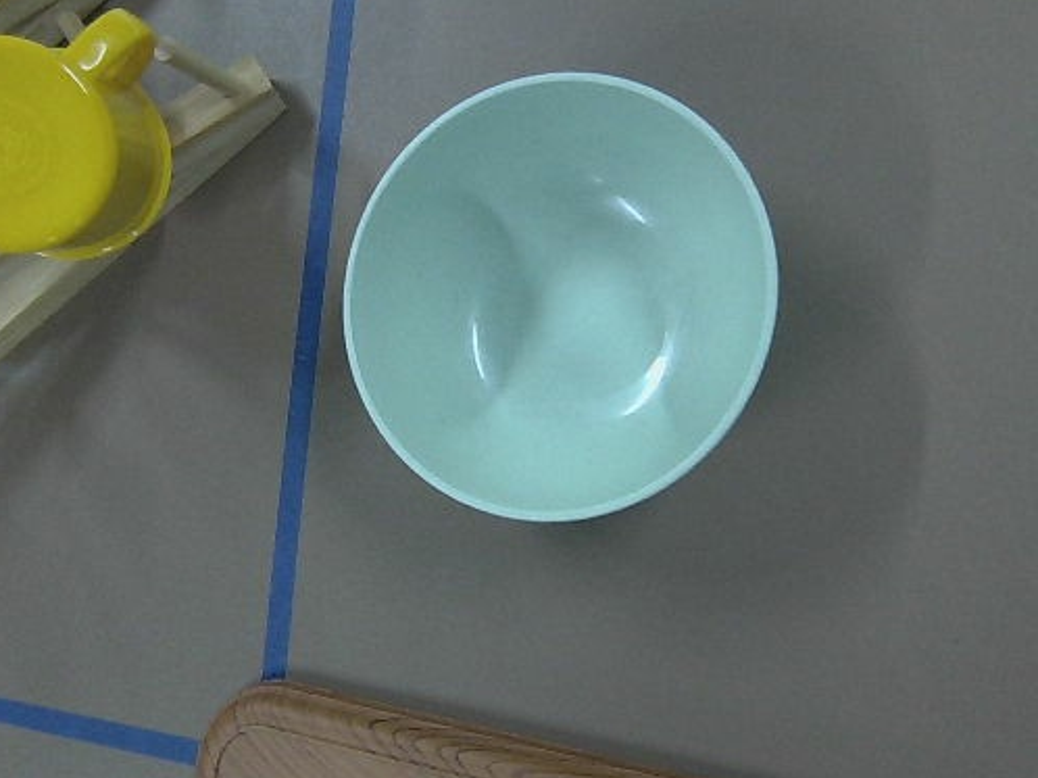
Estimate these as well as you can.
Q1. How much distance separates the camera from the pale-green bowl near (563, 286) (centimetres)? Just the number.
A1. 34.3

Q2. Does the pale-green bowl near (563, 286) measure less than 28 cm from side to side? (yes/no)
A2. Yes

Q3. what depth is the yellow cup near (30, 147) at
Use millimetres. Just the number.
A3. 301

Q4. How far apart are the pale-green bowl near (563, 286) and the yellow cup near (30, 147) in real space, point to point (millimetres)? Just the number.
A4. 176

